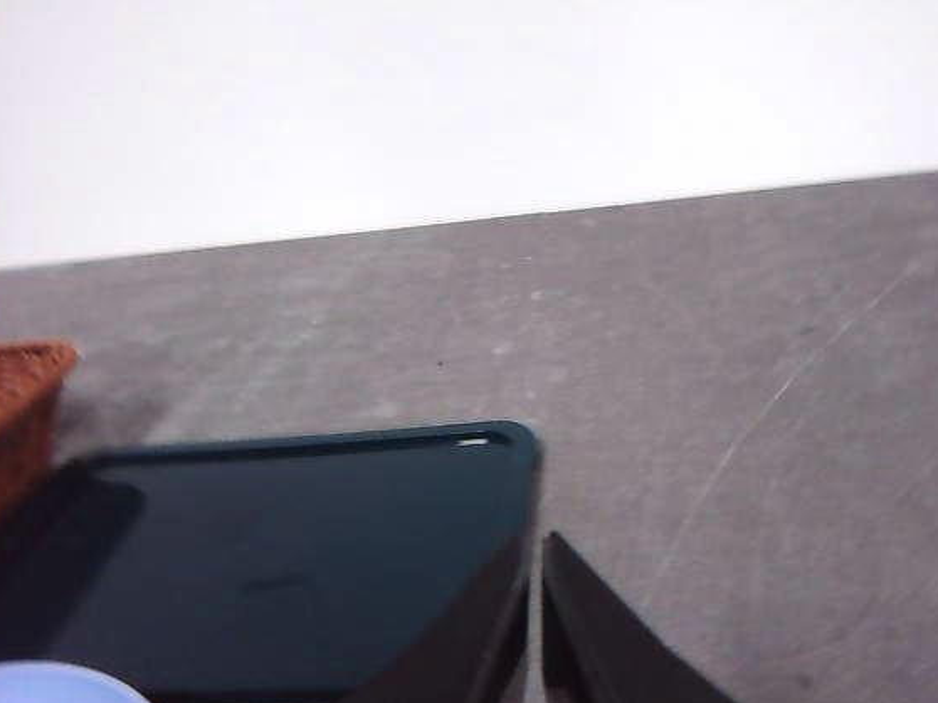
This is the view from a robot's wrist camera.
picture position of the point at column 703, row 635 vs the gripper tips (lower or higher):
lower
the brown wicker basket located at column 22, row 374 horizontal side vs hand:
left
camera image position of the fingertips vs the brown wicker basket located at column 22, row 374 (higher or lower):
lower
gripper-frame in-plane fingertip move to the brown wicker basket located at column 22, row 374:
left: 288 millimeters, down: 85 millimeters
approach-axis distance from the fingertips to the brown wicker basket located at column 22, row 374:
298 millimeters
